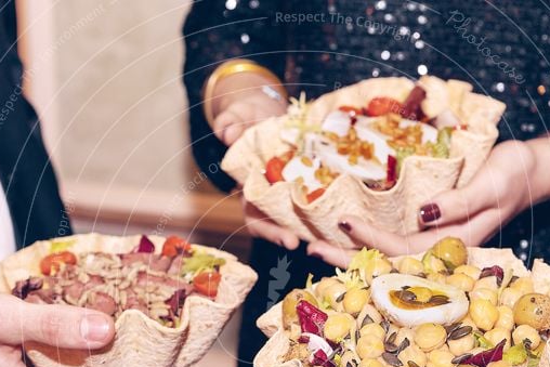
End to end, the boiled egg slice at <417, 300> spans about 5.7 centimetres.
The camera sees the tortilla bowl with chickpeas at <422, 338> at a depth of 77.5 centimetres.
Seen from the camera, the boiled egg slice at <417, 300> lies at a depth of 78.3 centimetres.
